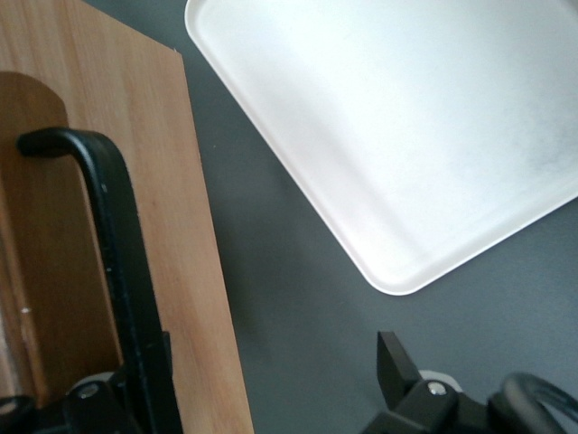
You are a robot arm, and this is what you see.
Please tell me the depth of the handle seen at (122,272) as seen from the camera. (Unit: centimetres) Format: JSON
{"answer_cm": 10.7}

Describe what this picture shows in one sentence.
A white tray with rounded corners lies on a dark grey surface beside a light wooden object with a black handle, with black gripper parts at the bottom edge.

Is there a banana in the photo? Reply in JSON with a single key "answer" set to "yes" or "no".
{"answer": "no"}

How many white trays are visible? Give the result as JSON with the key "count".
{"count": 1}

